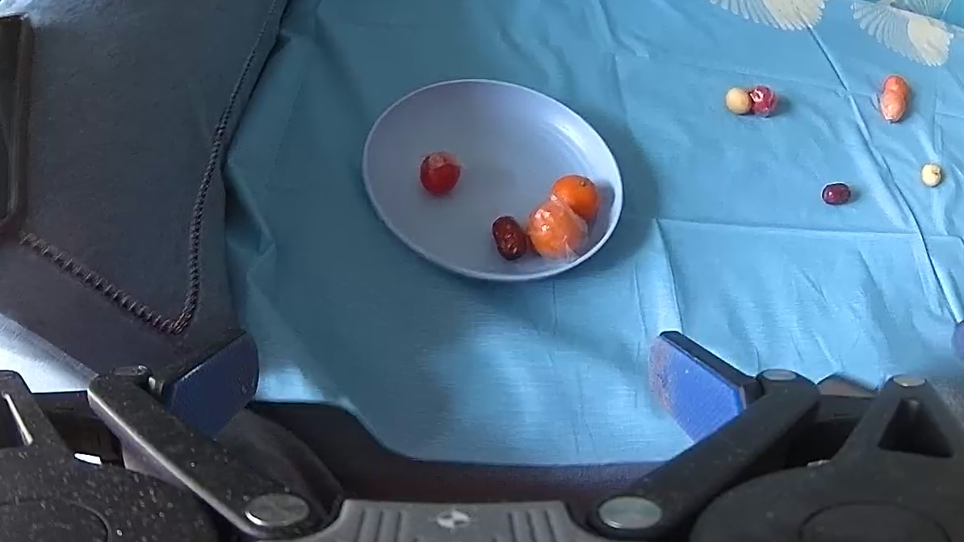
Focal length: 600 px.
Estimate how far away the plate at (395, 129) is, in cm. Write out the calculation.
Real span ~ 20.0 cm
Edge pixels: (369, 130), (613, 231)
Apparent span = sqrt((613 - 369)**2 + (231 - 130)**2) = 264 px
Depth = focal length * real span / apparent span = 600 * 20.0 / 264 = 45.5 cm
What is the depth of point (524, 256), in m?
0.423
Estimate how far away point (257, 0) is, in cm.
50.4
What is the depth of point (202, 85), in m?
0.393
